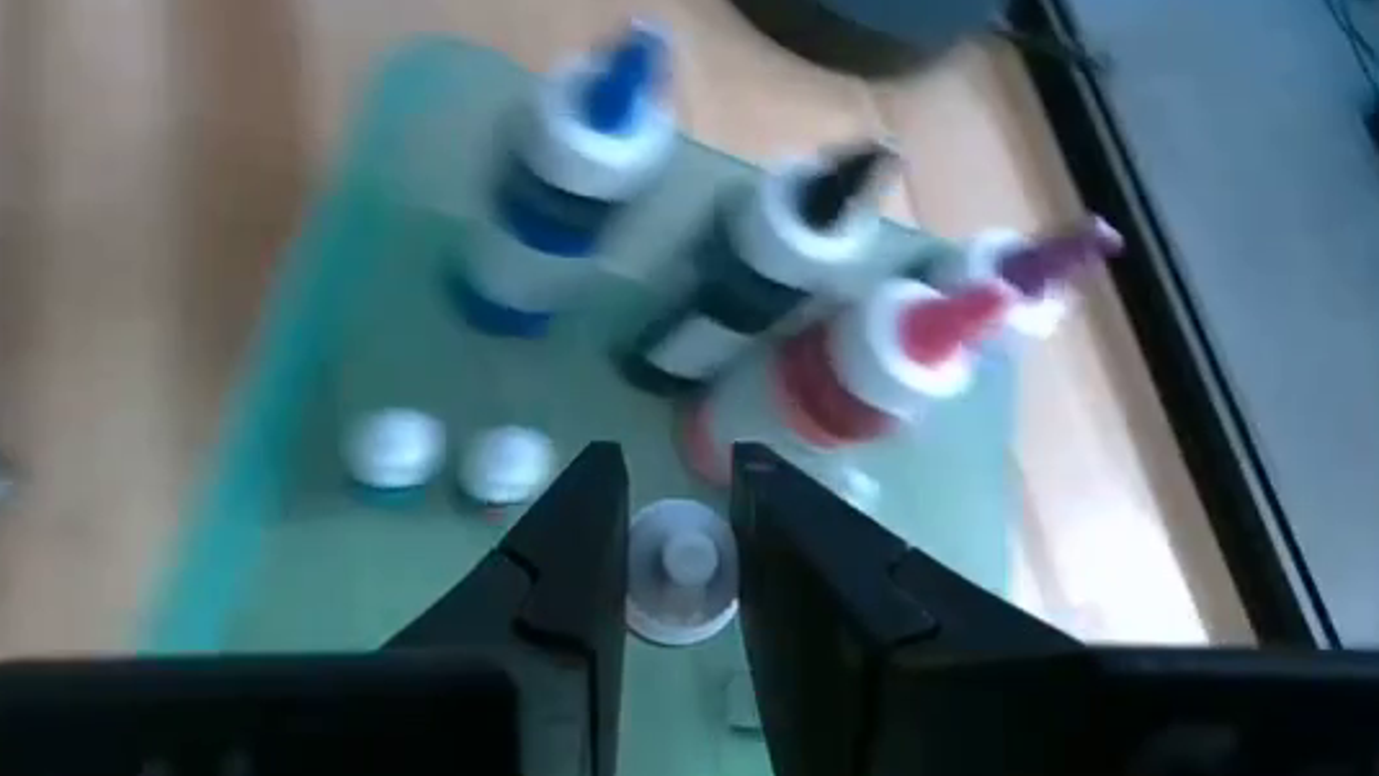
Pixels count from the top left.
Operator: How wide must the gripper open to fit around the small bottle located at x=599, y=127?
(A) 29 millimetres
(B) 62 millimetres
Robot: A
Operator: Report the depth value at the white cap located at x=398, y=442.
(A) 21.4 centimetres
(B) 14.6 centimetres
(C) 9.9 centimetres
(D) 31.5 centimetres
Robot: A
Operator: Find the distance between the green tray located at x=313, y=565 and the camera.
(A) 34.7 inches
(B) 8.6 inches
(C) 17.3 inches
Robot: B
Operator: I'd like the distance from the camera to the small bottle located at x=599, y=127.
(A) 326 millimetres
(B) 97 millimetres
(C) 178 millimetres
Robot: C
